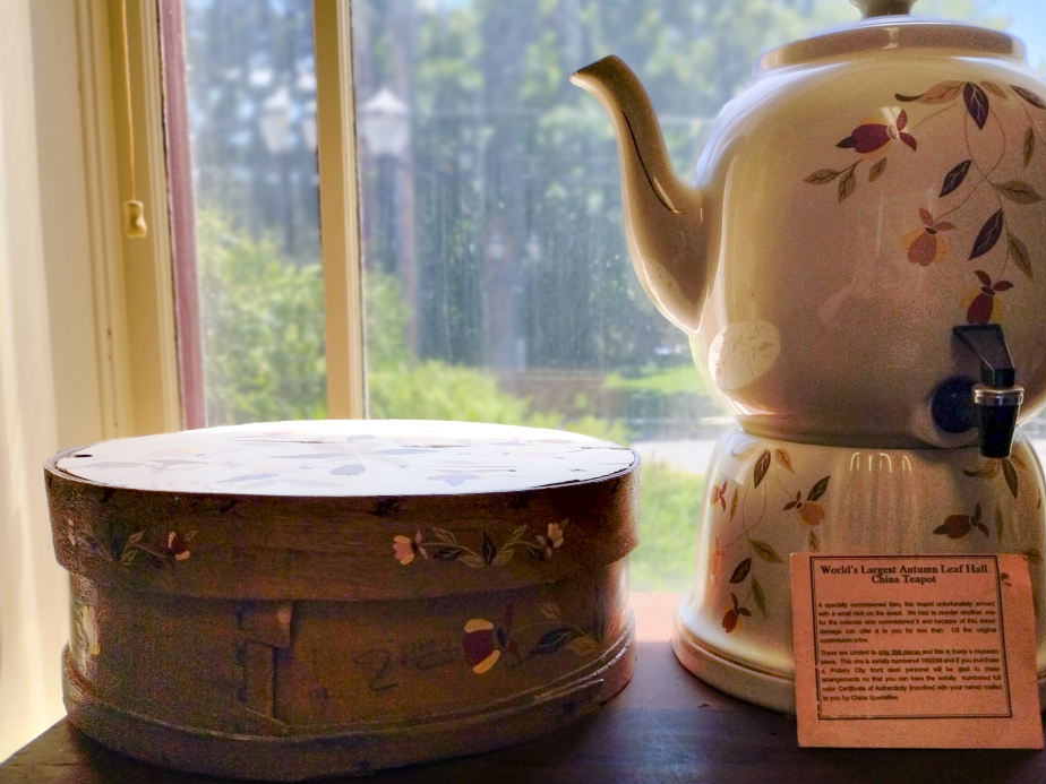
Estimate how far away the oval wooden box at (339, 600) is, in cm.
51.7
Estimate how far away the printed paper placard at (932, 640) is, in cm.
56.2
